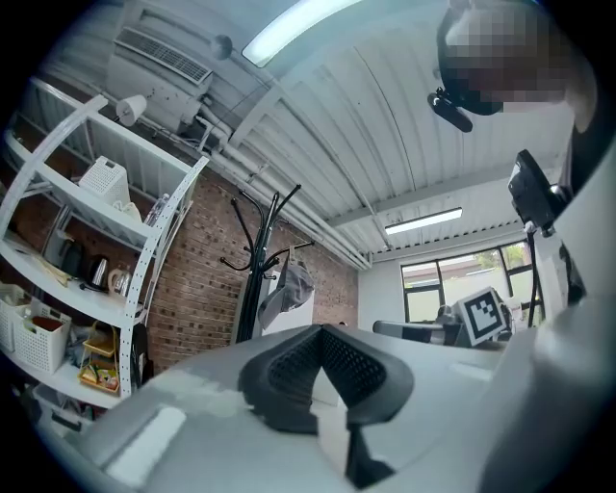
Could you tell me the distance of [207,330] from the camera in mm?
1023

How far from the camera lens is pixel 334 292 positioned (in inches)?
105.47

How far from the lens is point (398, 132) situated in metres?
1.099

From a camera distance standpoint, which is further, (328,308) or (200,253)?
(328,308)

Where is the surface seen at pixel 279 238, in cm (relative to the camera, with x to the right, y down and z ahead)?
(-41.5, -13.2, 193.6)

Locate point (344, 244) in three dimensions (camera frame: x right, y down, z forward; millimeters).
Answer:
(597, -70, 2524)

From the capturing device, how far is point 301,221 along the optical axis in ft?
6.865

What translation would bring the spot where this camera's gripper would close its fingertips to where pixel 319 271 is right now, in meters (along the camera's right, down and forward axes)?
(0.141, 0.339, 2.337)

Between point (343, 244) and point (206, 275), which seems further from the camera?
point (343, 244)

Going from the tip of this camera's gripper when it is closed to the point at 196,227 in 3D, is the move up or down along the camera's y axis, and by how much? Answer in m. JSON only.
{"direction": "up", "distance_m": 0.245}

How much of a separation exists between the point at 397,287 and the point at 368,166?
282.3cm

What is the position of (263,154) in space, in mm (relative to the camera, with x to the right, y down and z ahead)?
(-571, -1138, 1542)

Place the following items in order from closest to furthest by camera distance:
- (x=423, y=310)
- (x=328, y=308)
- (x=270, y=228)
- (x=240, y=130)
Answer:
1. (x=270, y=228)
2. (x=240, y=130)
3. (x=328, y=308)
4. (x=423, y=310)

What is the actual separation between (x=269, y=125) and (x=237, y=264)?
4.924 feet

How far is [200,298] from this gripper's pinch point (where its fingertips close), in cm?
141.6

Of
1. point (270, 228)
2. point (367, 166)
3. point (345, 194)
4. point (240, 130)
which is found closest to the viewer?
point (270, 228)

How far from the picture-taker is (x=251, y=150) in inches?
58.75

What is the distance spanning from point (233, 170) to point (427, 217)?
8.105ft

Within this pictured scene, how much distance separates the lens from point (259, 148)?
1.473 metres

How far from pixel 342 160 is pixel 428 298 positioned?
3411 millimetres

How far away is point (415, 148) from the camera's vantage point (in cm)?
120.6

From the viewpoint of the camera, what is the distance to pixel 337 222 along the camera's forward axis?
7.799 feet

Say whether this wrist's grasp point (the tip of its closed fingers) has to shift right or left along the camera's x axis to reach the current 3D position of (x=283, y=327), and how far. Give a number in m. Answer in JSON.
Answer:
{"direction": "left", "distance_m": 0.208}

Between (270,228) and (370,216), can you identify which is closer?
(270,228)

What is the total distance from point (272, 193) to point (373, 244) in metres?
2.540

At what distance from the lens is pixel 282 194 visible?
1599 millimetres

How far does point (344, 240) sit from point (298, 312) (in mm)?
1634
